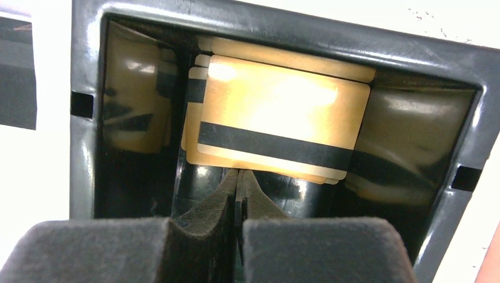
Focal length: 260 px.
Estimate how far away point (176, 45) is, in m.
0.105
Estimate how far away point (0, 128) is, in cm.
15.9
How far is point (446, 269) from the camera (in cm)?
16.7
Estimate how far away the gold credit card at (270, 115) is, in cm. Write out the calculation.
Physical span ≈ 8.3 cm
Endpoints: (203, 102), (357, 133)
Span in the image = √((357 - 203)² + (133 - 102)²) = 157 px
Depth = focal length × physical span / span in the image = 260 × 8.3 / 157 = 13.7 cm
